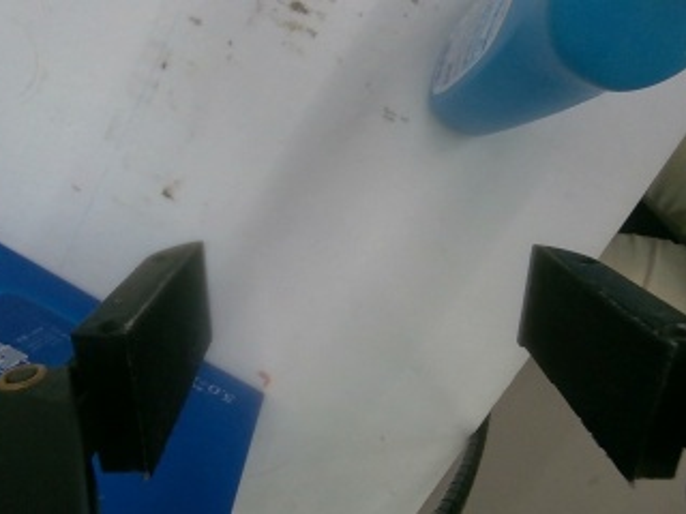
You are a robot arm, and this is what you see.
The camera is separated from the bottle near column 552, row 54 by 13.6cm.
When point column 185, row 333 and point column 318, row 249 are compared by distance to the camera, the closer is point column 185, row 333.
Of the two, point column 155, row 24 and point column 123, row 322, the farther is point column 155, row 24.
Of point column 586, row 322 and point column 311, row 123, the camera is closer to point column 586, row 322.
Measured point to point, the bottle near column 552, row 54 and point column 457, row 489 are 24.6cm apart.
